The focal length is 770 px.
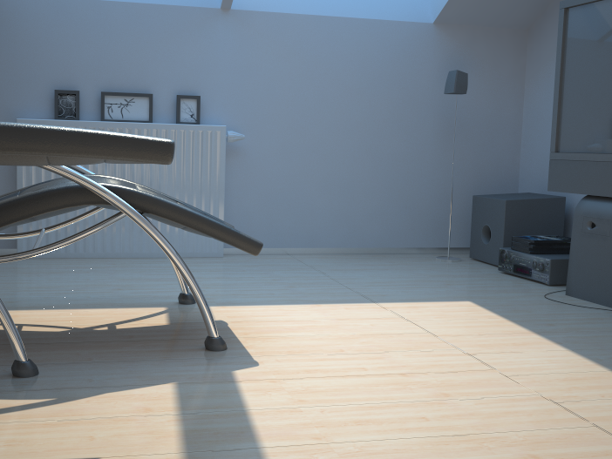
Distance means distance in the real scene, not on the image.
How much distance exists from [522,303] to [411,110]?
1865 mm

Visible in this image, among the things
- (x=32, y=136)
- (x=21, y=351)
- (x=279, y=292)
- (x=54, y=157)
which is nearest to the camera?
(x=32, y=136)

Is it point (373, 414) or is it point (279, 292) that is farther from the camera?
point (279, 292)

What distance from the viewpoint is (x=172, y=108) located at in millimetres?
4627

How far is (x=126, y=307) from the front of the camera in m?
3.19

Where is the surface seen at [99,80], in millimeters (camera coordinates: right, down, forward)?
(-1213, -877, 4491)

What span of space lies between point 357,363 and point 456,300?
4.11 ft

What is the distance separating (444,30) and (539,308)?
2.28m

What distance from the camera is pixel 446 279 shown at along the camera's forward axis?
4.19 meters

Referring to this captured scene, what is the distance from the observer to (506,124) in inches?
207

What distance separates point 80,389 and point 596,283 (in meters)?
2.51

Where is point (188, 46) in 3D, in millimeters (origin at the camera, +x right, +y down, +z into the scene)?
(-705, -1100, 4611)

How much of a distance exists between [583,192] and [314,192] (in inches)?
67.7

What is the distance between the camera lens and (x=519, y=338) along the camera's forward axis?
9.54ft

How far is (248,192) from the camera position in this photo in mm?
4813

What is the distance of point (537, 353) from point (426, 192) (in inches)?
99.6

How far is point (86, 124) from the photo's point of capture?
4.38 meters

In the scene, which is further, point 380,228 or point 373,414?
point 380,228

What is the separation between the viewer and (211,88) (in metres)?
4.68

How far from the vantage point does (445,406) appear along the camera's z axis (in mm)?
2102

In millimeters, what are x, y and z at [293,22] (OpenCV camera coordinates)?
(-79, -1282, 4771)

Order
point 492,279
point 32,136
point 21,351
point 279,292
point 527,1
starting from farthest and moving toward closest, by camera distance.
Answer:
1. point 527,1
2. point 492,279
3. point 279,292
4. point 21,351
5. point 32,136

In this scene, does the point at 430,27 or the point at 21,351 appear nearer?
the point at 21,351
